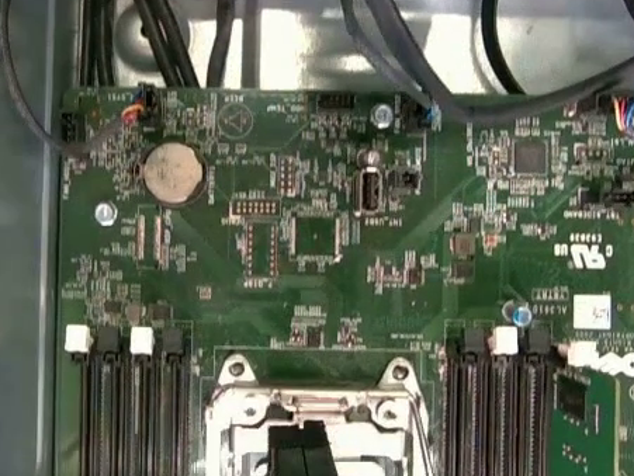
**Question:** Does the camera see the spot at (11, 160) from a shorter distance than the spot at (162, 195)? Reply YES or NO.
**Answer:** YES

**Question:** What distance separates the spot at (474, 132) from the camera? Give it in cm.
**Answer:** Estimated at 19.7 centimeters.

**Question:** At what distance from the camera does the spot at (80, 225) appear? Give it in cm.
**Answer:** Close to 18.6 centimeters.

